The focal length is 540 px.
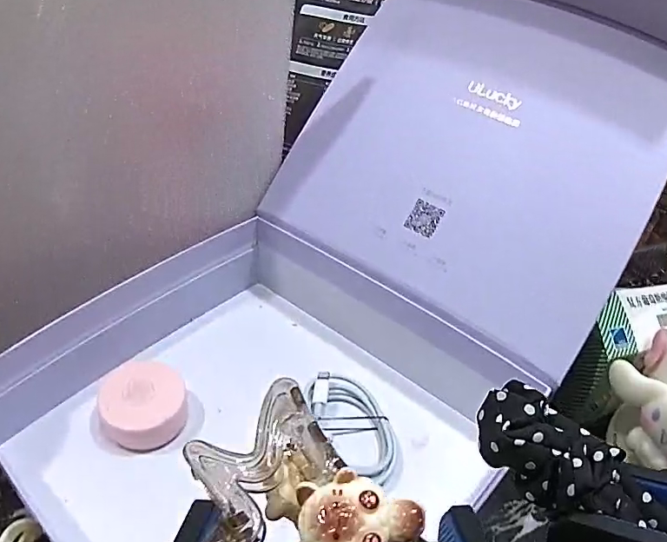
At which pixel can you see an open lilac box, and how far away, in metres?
[122, 328], 0.303 metres

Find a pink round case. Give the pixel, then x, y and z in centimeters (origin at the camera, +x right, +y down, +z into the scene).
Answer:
(143, 406), at (-10.1, 6.9, 26.3)

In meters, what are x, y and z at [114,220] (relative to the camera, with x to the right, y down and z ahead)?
(-0.131, -0.035, 0.303)

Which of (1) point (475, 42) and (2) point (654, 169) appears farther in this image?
(1) point (475, 42)

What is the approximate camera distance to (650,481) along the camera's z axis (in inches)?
4.73

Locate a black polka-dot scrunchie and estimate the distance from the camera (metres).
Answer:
(556,454), 0.126 metres

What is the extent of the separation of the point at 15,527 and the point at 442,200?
287 millimetres

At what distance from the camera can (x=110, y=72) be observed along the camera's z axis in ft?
0.844

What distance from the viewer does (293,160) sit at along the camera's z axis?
1.174 feet

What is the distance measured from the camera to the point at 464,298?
285 millimetres

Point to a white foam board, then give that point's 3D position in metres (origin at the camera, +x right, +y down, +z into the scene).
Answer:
(26, 120), at (-0.160, -0.088, 0.244)

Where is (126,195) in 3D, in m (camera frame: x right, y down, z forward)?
(-0.122, -0.048, 0.300)

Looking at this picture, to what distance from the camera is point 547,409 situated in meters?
0.137

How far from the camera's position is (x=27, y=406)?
26.2 centimetres

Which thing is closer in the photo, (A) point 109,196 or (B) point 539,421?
(B) point 539,421

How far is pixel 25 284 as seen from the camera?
28.7 centimetres

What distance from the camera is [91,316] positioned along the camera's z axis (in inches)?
11.14

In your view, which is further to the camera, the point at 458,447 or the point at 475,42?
the point at 475,42

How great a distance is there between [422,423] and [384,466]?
0.044 meters

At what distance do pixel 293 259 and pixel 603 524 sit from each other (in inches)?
10.54

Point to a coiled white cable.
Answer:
[356, 419]

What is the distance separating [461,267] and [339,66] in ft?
0.628
